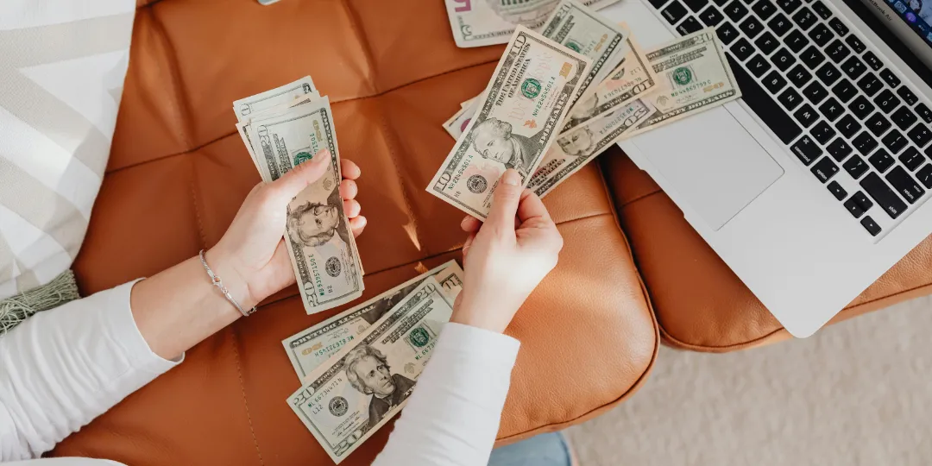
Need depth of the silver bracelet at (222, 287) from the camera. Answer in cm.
Depth: 55.2 centimetres.

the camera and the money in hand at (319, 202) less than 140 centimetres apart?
Yes.

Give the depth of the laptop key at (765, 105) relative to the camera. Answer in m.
0.570 metres.

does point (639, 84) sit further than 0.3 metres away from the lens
Yes.

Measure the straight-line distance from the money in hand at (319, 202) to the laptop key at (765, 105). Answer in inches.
Around 13.5 inches, point to point.

